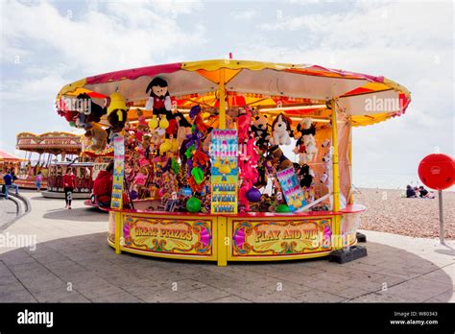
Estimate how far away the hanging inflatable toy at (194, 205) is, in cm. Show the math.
Opposite edges: (193, 196), (193, 212)
Physical span ≈ 31.2 cm
Span in pixels = 212 − 196 = 16 px
Focal length ≈ 320 px
Depth = focal length × physical span ÷ span in pixels = 320 × 31.2 ÷ 16 = 624.0 cm
